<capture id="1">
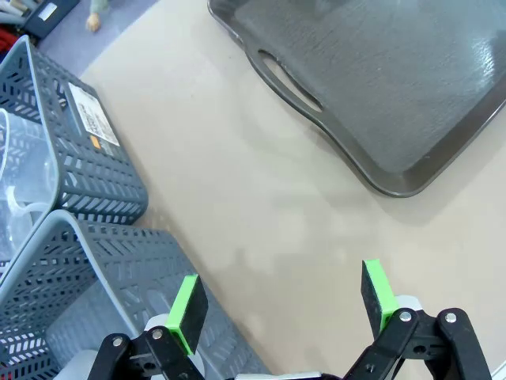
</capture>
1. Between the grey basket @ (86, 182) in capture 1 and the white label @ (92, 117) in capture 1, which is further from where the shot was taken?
the white label
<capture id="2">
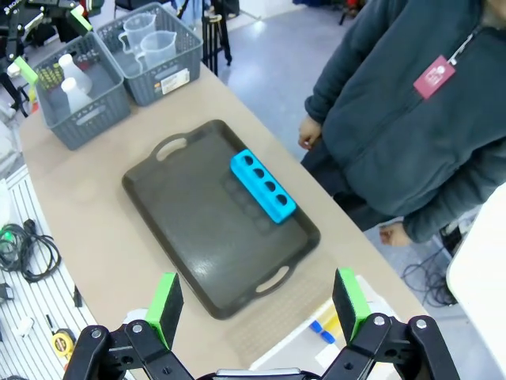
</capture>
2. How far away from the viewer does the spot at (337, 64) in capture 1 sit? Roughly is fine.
24 cm
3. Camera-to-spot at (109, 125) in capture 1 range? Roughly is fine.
29 cm
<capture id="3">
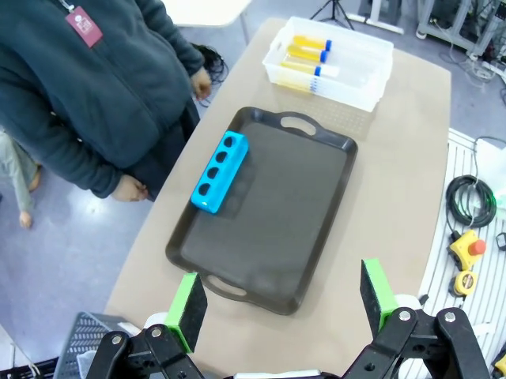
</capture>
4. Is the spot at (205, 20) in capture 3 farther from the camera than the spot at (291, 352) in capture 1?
yes
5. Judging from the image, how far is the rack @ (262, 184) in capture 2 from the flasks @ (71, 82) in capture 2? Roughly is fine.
53 cm
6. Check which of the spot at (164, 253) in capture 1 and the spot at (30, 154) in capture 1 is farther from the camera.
the spot at (30, 154) in capture 1
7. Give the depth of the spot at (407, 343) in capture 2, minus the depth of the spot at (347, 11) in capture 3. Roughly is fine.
-183 cm
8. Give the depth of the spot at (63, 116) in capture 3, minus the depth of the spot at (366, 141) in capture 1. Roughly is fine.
28 cm
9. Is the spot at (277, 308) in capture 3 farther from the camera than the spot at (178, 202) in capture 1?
yes
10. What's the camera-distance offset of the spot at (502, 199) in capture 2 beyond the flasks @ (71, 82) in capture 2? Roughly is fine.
18 cm
